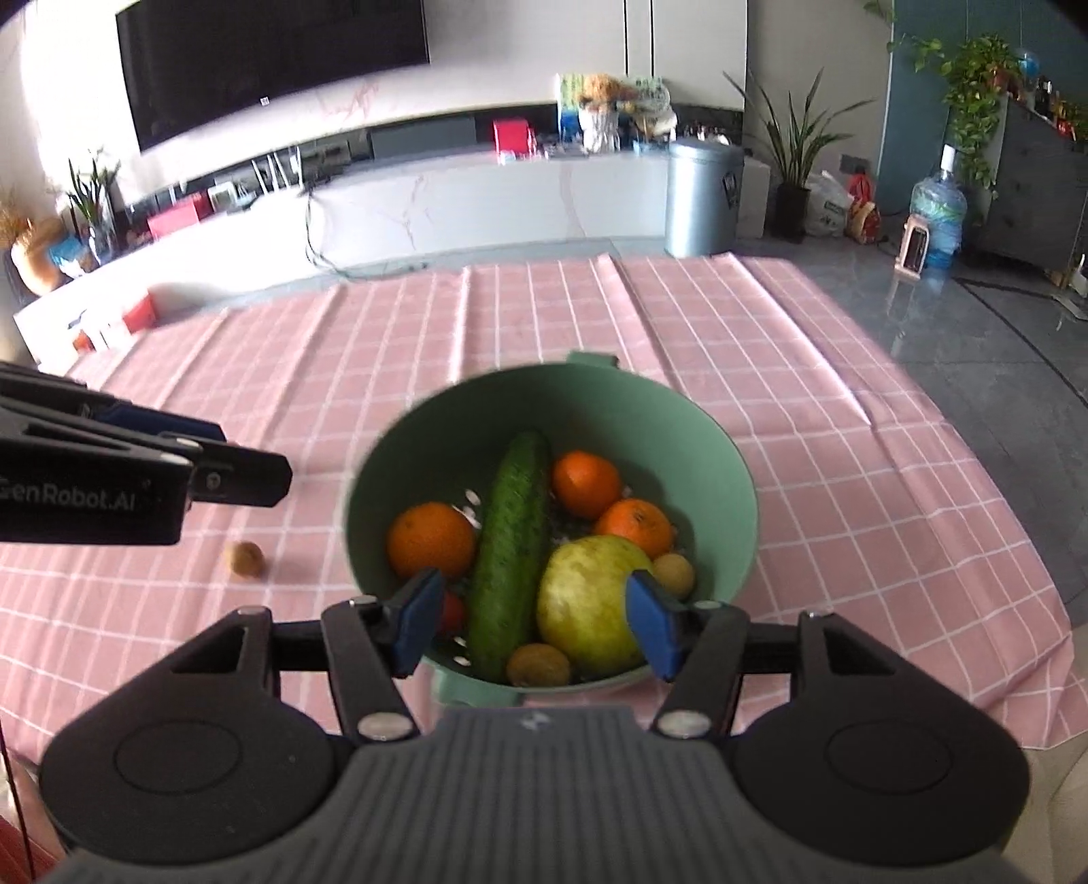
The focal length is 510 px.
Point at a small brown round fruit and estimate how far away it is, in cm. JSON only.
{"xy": [534, 664], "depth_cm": 20.7}
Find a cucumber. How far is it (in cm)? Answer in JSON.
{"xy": [515, 535], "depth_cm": 25.5}
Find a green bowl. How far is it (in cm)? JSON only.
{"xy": [678, 462], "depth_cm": 28.8}
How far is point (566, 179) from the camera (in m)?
1.54
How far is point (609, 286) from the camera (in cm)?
54.5
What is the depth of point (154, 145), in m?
1.26
